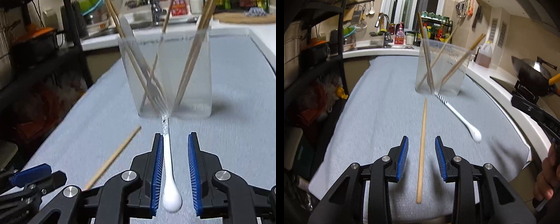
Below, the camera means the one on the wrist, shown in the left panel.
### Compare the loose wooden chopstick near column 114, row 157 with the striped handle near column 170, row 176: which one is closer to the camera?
The striped handle is the nearer one.

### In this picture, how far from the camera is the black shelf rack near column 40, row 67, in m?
The camera is 0.754 metres from the black shelf rack near column 40, row 67.

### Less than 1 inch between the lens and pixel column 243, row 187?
no

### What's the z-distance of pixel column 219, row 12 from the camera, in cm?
About 95.3 centimetres.

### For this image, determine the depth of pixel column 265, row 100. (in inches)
Looks like 12.1 inches.

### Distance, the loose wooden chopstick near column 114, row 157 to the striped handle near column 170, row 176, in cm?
Around 10.2 centimetres.

